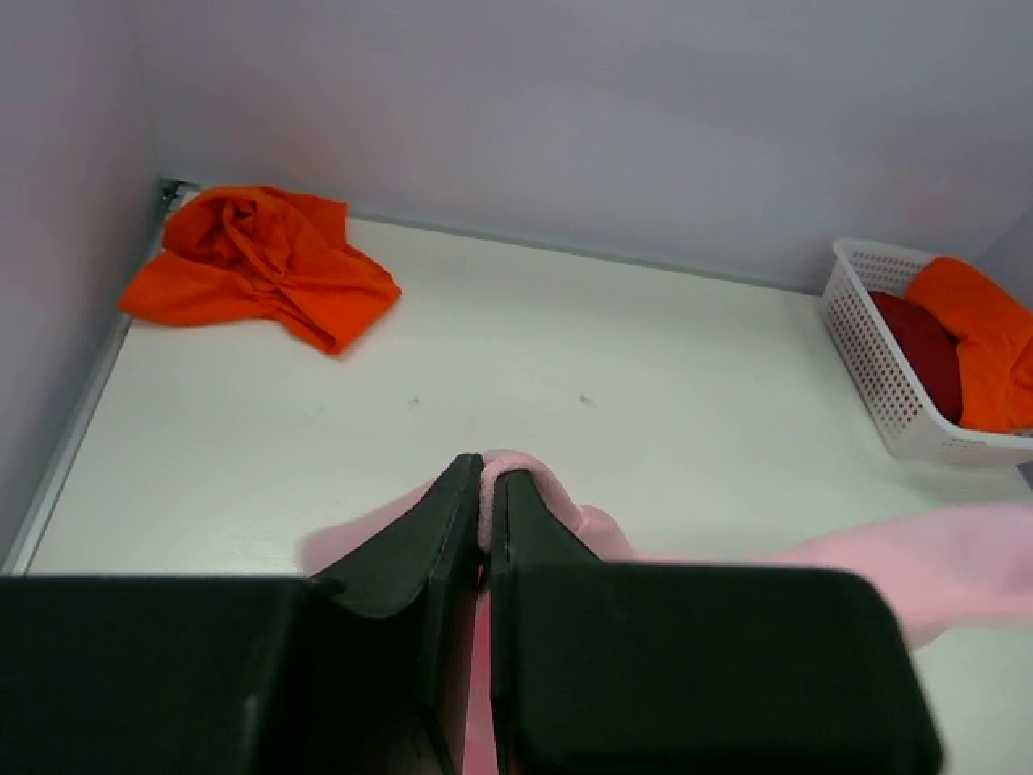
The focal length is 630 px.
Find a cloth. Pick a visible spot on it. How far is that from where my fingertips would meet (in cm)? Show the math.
Where the fingertips would meet: pixel (486, 469), depth ≈ 14.9 cm
Cloth: pixel (255, 251), depth ≈ 65.1 cm
Forward = object depth - fingertip depth = 65.1 - 14.9 = 50.2 cm
Right of the fingertips ≈ -25.8 cm
Down from the fingertips ≈ -16.8 cm
Straight-line distance = √(forward² + right² + down²) = √(50.2² + (-25.8)² + (-16.8)²) = 58.9 cm
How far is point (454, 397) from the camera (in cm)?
66.8
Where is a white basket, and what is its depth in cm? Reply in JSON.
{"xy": [915, 431], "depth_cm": 72.7}
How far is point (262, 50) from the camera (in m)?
0.668
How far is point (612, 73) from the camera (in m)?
0.712
